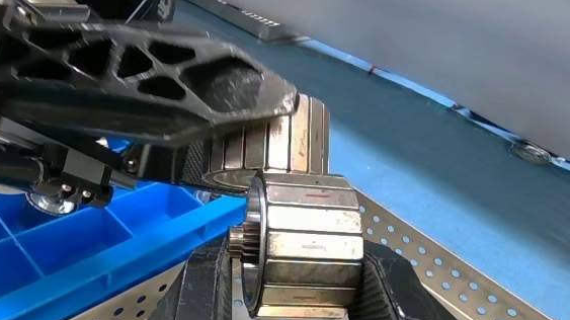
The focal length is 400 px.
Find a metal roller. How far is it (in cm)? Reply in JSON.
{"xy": [306, 245], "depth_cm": 8.2}
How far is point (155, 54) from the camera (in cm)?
8.6
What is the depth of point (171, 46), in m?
0.085
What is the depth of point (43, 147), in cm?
12.0
